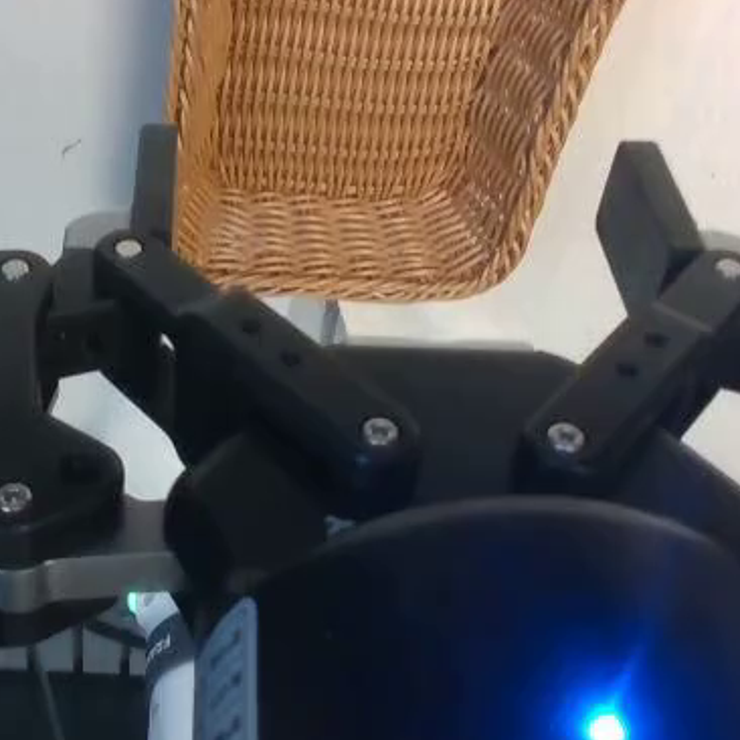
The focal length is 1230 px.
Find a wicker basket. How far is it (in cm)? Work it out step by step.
Location: (393, 53)
Edge pixels: (174, 66), (595, 66)
Size in pixels = 595 - 174 = 421 px
Actual size: about 18.7 cm
Distance from the camera = focal length * actual size / size in pixels = 1230 * 18.7 / 421 = 54.6 cm
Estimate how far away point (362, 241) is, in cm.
64.5
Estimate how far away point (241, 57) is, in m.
0.601
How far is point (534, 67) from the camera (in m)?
0.576
